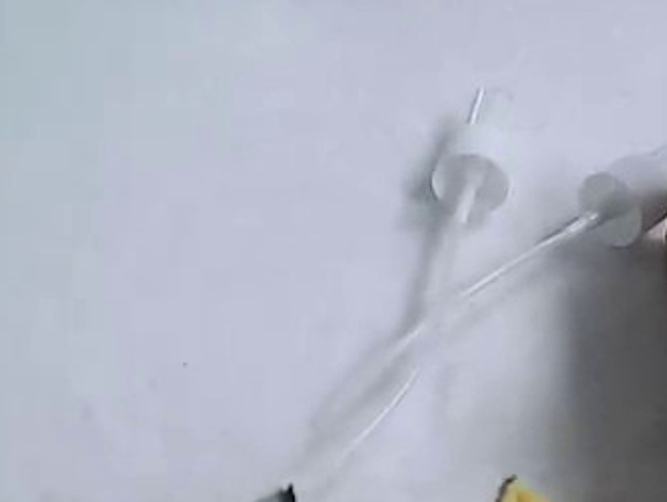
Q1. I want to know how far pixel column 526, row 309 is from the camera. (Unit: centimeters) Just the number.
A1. 22.7

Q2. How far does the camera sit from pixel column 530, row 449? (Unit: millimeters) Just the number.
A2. 203

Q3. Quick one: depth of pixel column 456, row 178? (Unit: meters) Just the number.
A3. 0.244

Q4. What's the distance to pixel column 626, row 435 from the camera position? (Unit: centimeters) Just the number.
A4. 20.5

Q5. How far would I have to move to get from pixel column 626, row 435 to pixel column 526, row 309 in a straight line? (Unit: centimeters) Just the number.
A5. 4.0

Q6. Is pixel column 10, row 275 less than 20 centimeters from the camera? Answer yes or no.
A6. No.

